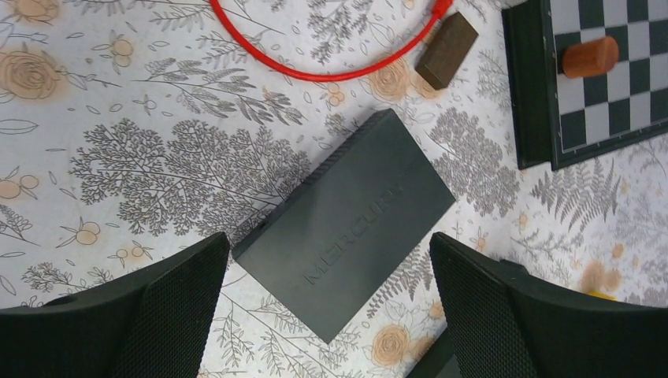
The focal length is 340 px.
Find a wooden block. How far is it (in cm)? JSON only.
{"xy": [448, 47], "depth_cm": 28.2}
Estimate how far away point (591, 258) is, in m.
0.408
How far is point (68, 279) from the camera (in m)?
0.209
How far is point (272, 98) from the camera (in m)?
0.246
